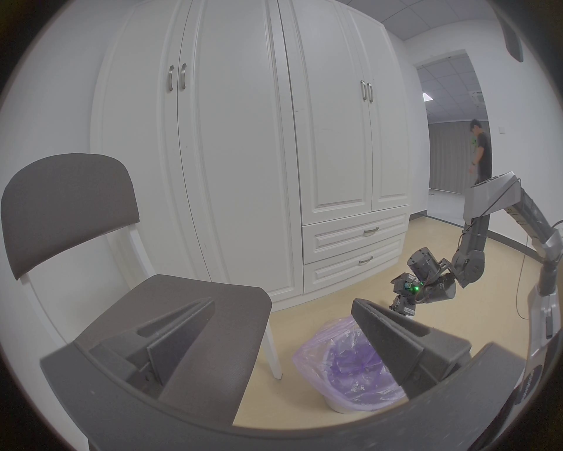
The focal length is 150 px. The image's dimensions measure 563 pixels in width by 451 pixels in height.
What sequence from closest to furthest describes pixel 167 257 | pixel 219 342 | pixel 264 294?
1. pixel 219 342
2. pixel 264 294
3. pixel 167 257

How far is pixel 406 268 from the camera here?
0.88m

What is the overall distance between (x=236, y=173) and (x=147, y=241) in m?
0.42

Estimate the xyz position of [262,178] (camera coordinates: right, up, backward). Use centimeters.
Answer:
(-6.4, 16.4, -51.5)

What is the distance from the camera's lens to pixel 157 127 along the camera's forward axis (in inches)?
13.97

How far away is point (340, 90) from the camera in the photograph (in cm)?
48.5

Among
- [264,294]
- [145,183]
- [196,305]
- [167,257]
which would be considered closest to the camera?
[196,305]

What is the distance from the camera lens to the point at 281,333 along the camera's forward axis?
1.972 ft

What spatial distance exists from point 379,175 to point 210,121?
0.78 metres

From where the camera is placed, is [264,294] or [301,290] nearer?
[264,294]

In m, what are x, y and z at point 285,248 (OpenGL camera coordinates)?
(0.017, -0.093, -0.621)

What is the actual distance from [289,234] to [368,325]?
1.775ft

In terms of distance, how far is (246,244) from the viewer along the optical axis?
568 mm

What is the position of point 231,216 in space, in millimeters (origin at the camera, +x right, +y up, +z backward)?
(-176, 33, -521)

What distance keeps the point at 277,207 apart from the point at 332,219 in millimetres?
256

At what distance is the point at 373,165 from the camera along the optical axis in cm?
63.6

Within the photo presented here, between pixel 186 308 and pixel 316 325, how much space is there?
72.6 cm

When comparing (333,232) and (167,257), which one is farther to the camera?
(333,232)

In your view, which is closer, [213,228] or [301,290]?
[213,228]

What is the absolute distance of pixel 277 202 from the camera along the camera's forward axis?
0.56 meters

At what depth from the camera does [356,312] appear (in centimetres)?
7.9

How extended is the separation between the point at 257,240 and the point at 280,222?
0.11 meters

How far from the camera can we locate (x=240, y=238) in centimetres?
55.4
